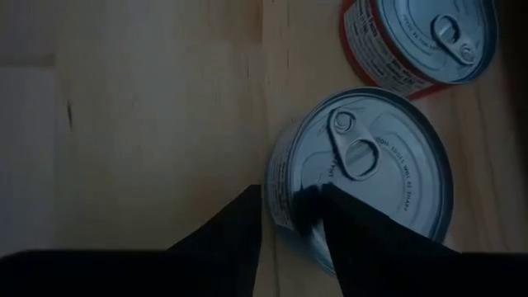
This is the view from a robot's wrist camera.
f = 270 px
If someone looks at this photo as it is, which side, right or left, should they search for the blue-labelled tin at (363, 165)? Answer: Right
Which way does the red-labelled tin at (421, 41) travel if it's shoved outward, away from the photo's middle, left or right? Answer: Right
